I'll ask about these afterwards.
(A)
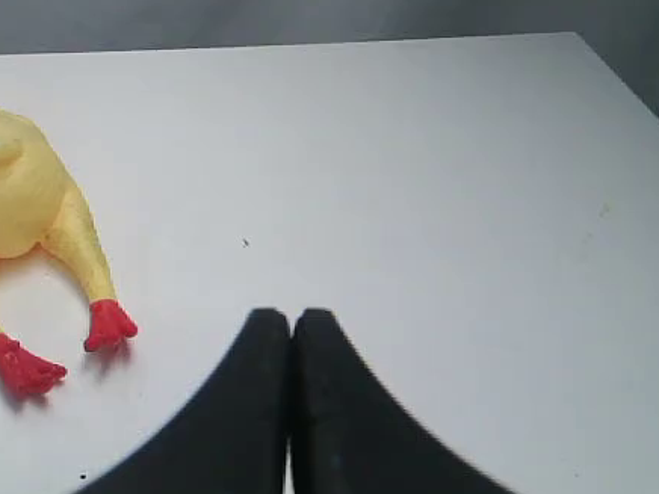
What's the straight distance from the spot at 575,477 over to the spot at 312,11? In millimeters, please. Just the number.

686

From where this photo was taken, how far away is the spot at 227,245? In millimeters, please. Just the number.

432

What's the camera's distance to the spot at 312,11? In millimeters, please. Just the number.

879

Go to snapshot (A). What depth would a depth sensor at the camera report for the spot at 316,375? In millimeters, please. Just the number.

94

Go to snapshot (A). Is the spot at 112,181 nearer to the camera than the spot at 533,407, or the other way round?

spot at 533,407

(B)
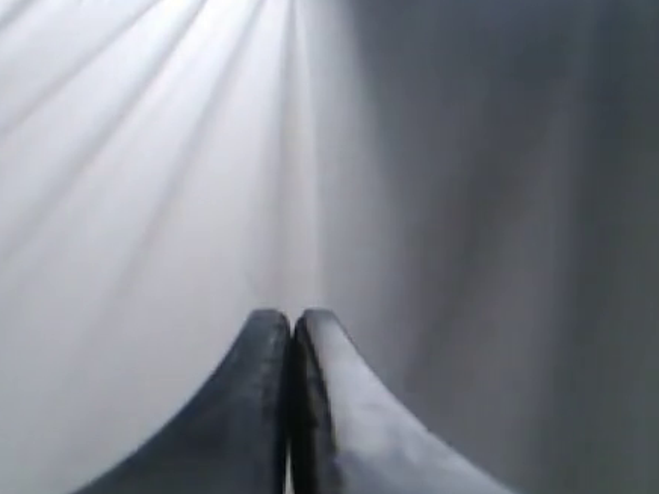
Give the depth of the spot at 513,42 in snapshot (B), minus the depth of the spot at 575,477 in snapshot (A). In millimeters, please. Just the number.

689

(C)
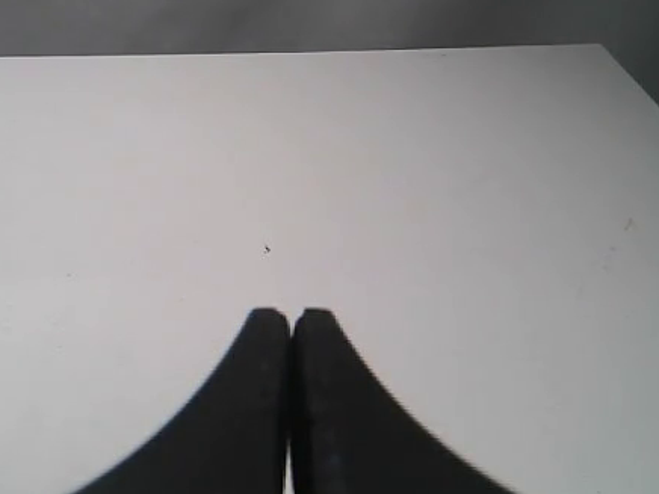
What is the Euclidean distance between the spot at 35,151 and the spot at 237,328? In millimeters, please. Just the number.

238

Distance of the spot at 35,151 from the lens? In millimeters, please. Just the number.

519

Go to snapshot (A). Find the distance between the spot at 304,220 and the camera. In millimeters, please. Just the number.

453

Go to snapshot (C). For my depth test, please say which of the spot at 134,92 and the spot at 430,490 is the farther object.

spot at 134,92

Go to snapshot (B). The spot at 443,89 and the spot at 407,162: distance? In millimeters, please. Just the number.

114

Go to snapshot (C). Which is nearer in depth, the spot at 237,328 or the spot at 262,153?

spot at 237,328

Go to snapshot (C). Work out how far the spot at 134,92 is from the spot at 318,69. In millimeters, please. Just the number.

158

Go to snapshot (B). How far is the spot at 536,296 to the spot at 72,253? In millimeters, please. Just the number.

571

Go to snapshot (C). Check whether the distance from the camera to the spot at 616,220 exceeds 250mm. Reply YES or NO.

YES

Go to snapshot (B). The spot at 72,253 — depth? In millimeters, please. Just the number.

899

